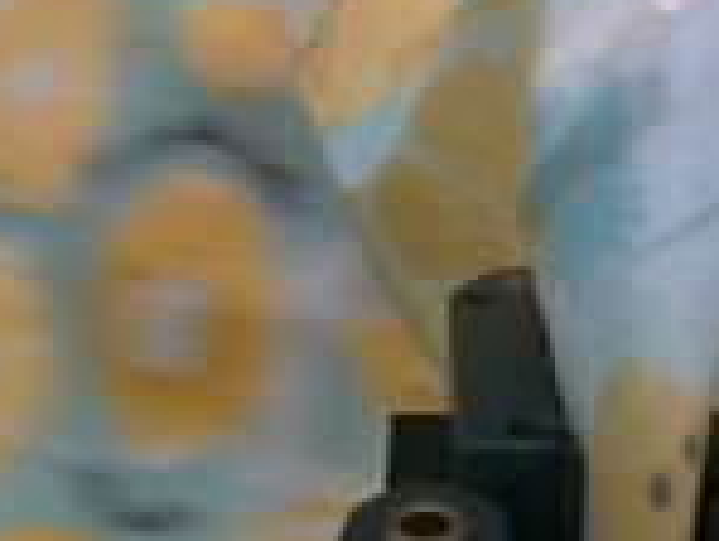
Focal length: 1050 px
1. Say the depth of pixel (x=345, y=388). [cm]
Approximately 23.2 cm
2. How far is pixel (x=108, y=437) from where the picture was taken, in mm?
Approximately 233 mm
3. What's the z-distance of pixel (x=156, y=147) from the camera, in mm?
Approximately 252 mm
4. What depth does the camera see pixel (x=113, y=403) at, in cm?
Approximately 23.5 cm
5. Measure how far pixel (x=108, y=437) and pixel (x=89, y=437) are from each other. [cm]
Approximately 0.4 cm
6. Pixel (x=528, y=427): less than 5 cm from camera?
No
